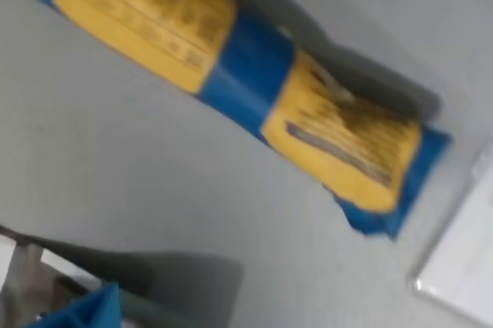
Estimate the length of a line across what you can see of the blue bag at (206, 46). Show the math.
Real span: about 3.1 cm
Edges: (179, 87), (238, 1)
Span in pixels = sqrt((238 - 179)^2 + (87 - 1)^2) = 104 px
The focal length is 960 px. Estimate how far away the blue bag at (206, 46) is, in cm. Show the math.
Depth = focal length * real span / span in pixels = 960 * 3.1 / 104 = 28.6 cm
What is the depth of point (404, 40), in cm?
31.6
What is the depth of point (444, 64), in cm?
31.9
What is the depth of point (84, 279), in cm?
34.3
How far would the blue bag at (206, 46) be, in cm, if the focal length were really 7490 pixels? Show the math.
Depth = focal length * real span / span in pixels = 7490 * 3.1 / 104 = 223.3 cm
